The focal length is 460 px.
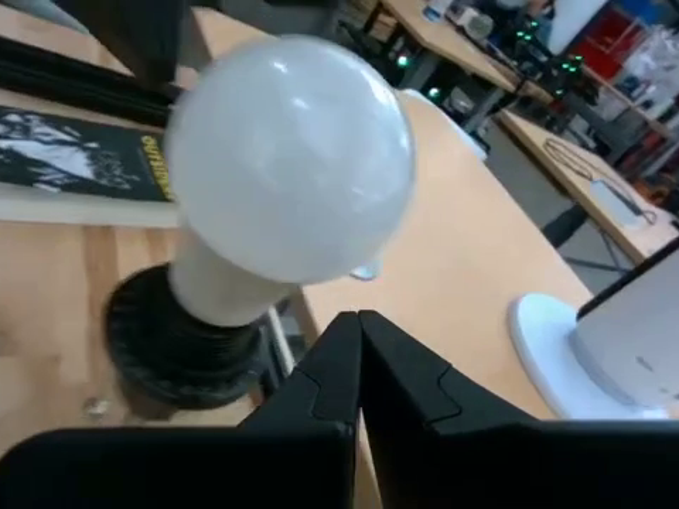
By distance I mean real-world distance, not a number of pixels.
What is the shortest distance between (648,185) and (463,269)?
570.5 centimetres

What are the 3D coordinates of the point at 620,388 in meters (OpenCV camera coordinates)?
(0.376, 0.179, 0.628)

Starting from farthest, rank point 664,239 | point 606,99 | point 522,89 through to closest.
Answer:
1. point 606,99
2. point 522,89
3. point 664,239

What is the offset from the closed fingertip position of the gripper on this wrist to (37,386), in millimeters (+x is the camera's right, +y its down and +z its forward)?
(-204, 69, 182)

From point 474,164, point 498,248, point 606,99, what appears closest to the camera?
point 498,248

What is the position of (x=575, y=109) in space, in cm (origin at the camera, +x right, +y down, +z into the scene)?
(260.7, -160.8, 516.3)

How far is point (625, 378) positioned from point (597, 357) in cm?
4.1

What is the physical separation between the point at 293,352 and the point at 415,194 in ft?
1.50

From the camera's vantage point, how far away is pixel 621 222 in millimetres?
1287

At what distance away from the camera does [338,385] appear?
70mm

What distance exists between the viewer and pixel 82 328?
33.4 cm

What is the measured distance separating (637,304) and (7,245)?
0.70 meters

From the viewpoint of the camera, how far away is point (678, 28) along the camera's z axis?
5.07 m

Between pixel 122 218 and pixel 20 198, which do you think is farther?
pixel 122 218

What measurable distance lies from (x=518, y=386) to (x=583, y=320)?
0.17 metres

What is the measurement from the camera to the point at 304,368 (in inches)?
2.96

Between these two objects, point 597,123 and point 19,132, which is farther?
point 597,123

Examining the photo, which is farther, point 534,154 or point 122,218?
point 534,154

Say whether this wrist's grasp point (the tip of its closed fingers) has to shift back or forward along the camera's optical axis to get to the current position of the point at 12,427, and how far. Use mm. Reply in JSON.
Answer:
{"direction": "forward", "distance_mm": 160}

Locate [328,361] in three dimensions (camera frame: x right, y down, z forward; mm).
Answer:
(-2, 18, 78)

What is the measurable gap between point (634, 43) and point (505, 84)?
136.08 inches

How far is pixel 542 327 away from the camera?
69.2cm

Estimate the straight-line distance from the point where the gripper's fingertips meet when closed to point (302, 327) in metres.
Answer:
0.37

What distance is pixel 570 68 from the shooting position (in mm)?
3511

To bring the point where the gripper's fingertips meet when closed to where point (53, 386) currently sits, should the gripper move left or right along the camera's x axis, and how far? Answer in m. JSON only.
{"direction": "left", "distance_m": 0.197}

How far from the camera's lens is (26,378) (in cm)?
29.2

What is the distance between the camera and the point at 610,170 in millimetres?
1755
